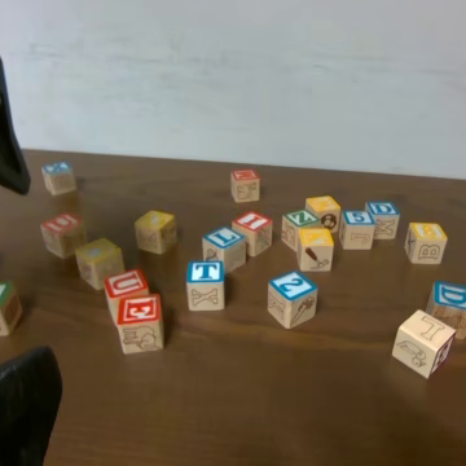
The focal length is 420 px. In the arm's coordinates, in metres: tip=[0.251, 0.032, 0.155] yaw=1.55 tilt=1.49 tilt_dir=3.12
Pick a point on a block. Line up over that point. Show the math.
Block: at (423, 334)
Where the gripper would land: below the picture
Error right in the picture ≈ 0.111 m
Error up in the picture ≈ 0.159 m
Picture right, in the arm's axes = (cos(yaw), sin(yaw)) = (cos(1.55), sin(1.55)) = (0.021, 1.000)
Picture up, in the arm's axes = (-sin(yaw), cos(yaw)) = (-1.000, 0.021)
Move = error right × picture right + error up × picture up = 0.111 × (0.021, 1.000) + 0.159 × (-1.000, 0.021) = (-0.157, 0.114) m
New position = tip + move = (0.251, 0.032) + (-0.157, 0.114) = (0.094, 0.146) m
Distance to move = √((-0.157)² + 0.114²) = 0.194 m
Lined up to begin with (within 0.02 m)? 0.194 ≥ 0.02, so no
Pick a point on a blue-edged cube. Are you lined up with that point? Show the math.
Blue-edged cube: at (206, 272)
Where the gripper would land: below the picture
Error right in the picture ≈ -0.051 m
Error up in the picture ≈ 0.221 m
Picture right, in the arm's axes = (cos(yaw), sin(yaw)) = (cos(1.55), sin(1.55)) = (0.021, 1.000)
Picture up, in the arm's axes = (-sin(yaw), cos(yaw)) = (-1.000, 0.021)
Move = error right × picture right + error up × picture up = -0.051 × (0.021, 1.000) + 0.221 × (-1.000, 0.021) = (-0.222, -0.046) m
New position = tip + move = (0.251, 0.032) + (-0.222, -0.046) = (0.029, -0.014) m
Distance to move = √((-0.222)² + (-0.046)²) = 0.227 m
Lined up (within 0.02 m)? 0.227 ≥ 0.02, so no
